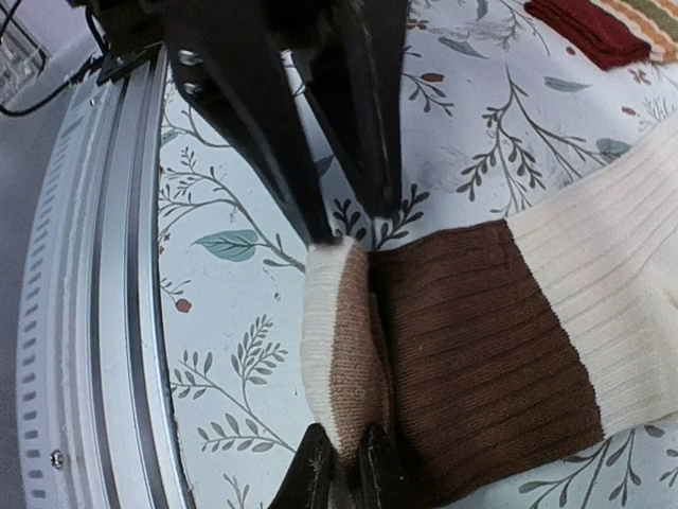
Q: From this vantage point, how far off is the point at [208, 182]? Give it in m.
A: Estimated at 0.166 m.
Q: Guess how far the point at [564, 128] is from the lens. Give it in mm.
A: 131 mm.
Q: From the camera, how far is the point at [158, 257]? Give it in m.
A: It's 0.155 m away.
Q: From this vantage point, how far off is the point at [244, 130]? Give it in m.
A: 0.104 m from the camera.
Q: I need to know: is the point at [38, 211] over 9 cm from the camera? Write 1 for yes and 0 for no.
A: 1
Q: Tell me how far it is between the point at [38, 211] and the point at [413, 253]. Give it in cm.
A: I'd say 27.2 cm.
